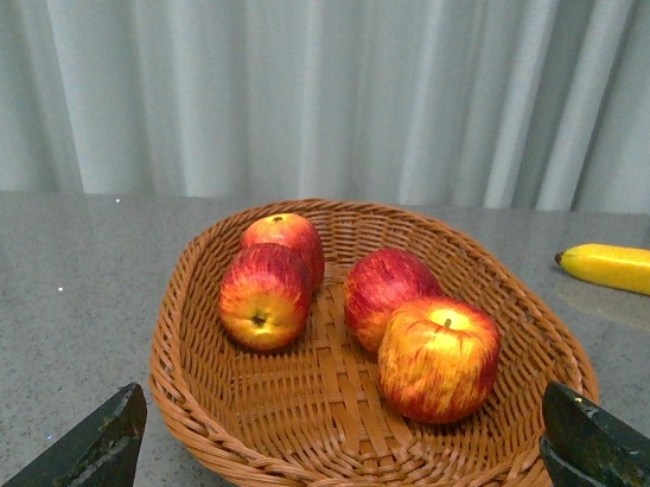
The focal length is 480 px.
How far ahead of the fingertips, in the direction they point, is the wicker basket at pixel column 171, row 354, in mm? 123
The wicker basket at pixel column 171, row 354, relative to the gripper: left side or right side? left
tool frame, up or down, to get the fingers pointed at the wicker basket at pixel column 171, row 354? down
